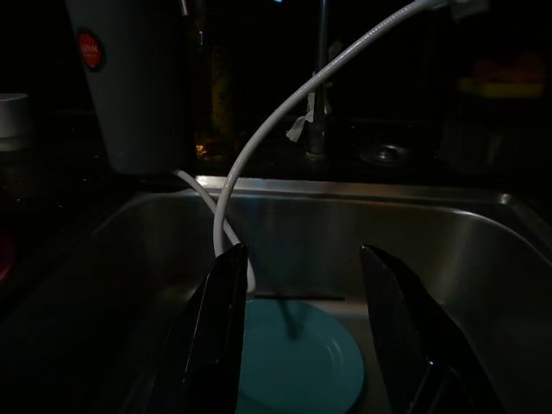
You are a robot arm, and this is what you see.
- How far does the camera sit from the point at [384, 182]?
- It's 466 mm away.
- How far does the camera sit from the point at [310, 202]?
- It's 463 mm away.
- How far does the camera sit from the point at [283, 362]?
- It's 443 mm away.
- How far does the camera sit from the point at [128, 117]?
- It's 430 mm away.
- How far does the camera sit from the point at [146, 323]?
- It's 483 mm away.
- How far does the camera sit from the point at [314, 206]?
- It's 464 mm away.
